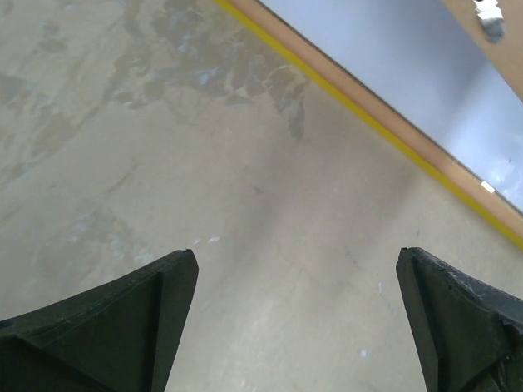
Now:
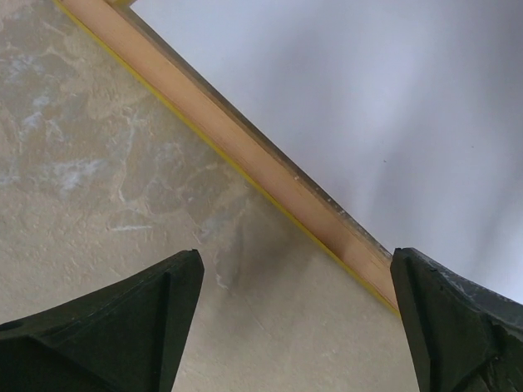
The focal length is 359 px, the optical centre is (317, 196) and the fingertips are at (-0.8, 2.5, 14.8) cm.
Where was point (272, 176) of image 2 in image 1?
[321, 66]
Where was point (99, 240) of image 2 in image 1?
[220, 112]
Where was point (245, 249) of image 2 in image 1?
[305, 115]
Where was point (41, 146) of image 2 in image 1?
[187, 61]
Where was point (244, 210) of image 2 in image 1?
[303, 92]
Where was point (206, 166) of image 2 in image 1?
[279, 67]
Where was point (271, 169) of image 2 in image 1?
[321, 62]
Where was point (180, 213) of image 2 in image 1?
[265, 95]
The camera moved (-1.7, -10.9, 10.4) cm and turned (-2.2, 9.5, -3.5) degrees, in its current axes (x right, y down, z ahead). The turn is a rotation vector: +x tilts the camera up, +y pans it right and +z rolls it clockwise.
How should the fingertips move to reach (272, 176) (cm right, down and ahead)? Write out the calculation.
In image 1: (321, 66)
Lens distortion: small
Without the rotation = (321, 66) rotated by (2.2, -9.5, 3.5) degrees = (269, 47)
Parallax in y = 47 - 176 = -129 px
Pixels from centre = 47 - 196 = -149 px
Depth = (focal length × move down - pixels from centre × move ahead) / parallax = (359 × (-10.9) - (-149) × 10.4) / (-129) = (-3913.1 - (-1549.6)) / (-129) = -2363.5 / (-129) = 18.3 cm
Right of the camera = (x - centre x) × depth / focal length = (272 - 317) × 18.3 / 359 = -2.3 cm
Down from the camera = (y - centre y) × depth / focal length = (176 - 196) × 18.3 / 359 = -1.0 cm
Offset = (right, down, depth) - fingertips = (-2.3, -1.0, 18.3) - (-0.8, 2.5, 14.8) = (-1.5, -3.5, 3.5) cm
Between the fingers? no
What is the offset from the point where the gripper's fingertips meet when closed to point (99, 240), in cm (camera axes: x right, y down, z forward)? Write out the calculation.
In image 1: (220, 112)
Lens distortion: small
Without the rotation = (220, 112) rotated by (2.2, -9.5, 3.5) degrees = (157, 84)
Parallax in y = 84 - 240 = -156 px
Pixels from centre = 84 - 196 = -112 px
Depth = (focal length × move down - pixels from centre × move ahead) / parallax = (359 × (-10.9) - (-112) × 10.4) / (-156) = (-3913.1 - (-1164.8)) / (-156) = -2748.3 / (-156) = 17.6 cm
Right of the camera = (x - centre x) × depth / focal length = (99 - 317) × 17.6 / 359 = -10.7 cm
Down from the camera = (y - centre y) × depth / focal length = (240 - 196) × 17.6 / 359 = 2.2 cm
Offset = (right, down, depth) - fingertips = (-10.7, 2.2, 17.6) - (-0.8, 2.5, 14.8) = (-9.9, -0.3, 2.8) cm
Between the fingers? no
